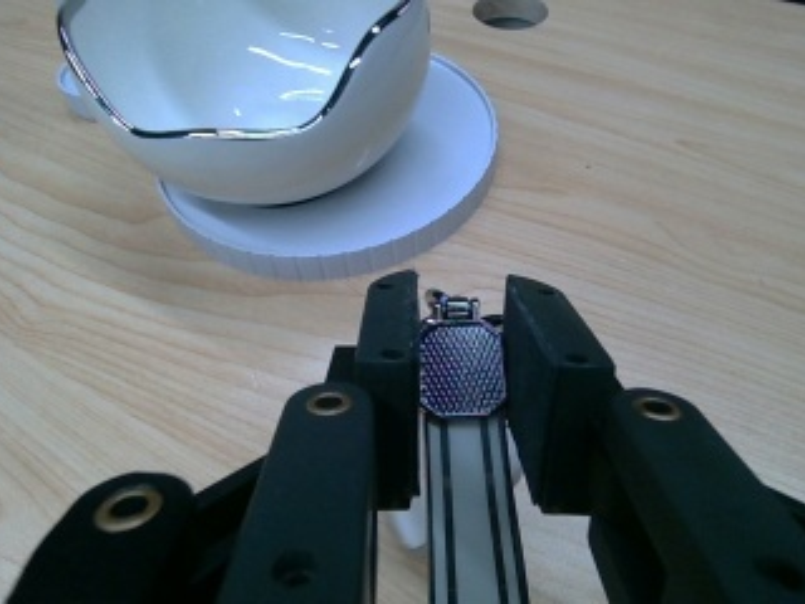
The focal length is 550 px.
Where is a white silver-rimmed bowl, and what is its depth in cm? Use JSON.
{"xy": [252, 94], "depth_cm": 26.4}
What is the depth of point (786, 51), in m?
0.32
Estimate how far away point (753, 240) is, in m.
0.24
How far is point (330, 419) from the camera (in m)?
0.07
